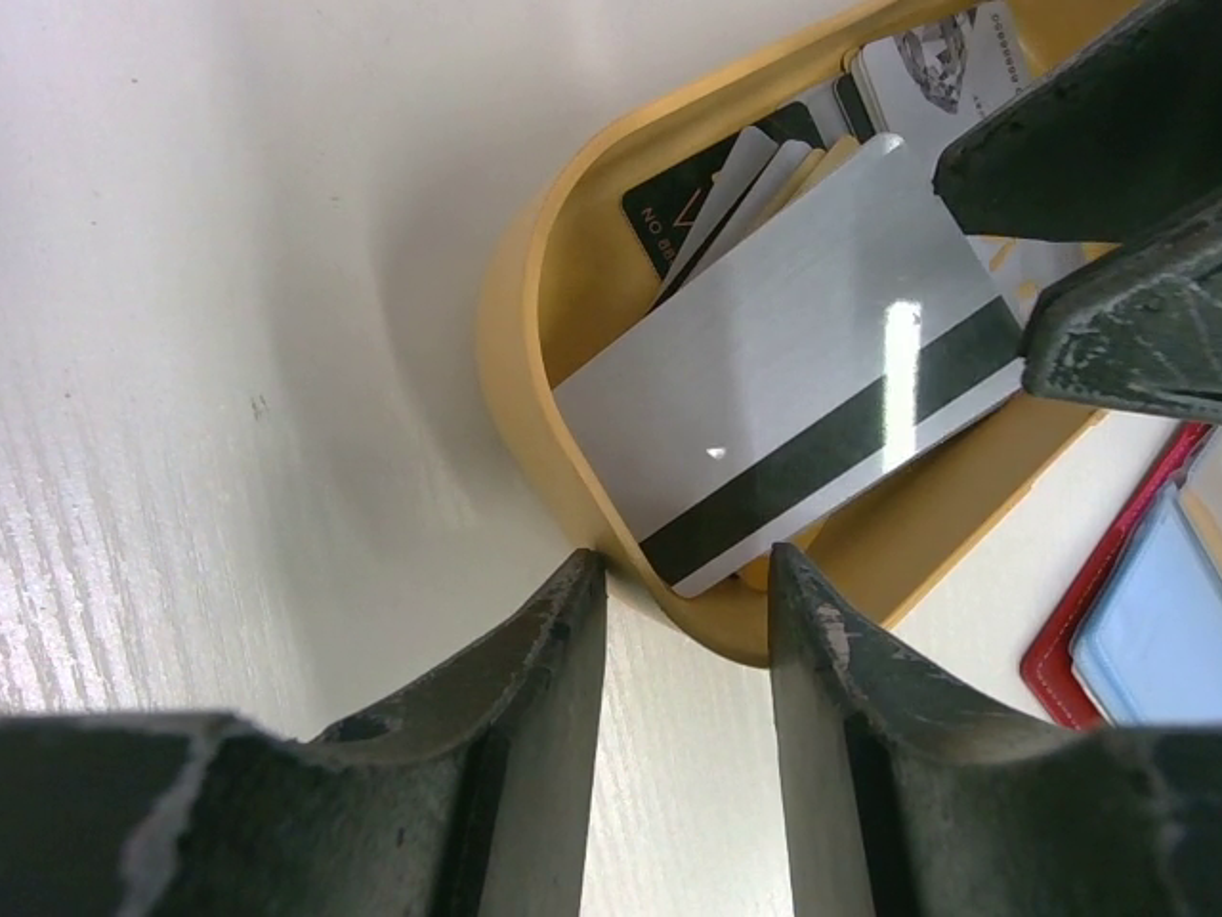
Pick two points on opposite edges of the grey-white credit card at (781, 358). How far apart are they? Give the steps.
True span ≈ 5.5 cm
Edges: (720, 260), (864, 489)
Span in the image = √((864 - 720)² + (489 - 260)²) = 271 px
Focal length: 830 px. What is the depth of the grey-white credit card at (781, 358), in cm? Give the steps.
Distance from the camera = focal length · true span / span in the image = 830 · 5.5 / 271 = 16.8 cm
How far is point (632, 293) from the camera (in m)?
0.170
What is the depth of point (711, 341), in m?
0.160
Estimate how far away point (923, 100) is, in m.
0.197
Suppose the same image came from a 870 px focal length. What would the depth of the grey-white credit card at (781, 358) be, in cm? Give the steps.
Distance from the camera = focal length · true span / span in the image = 870 · 5.5 / 271 = 17.7 cm
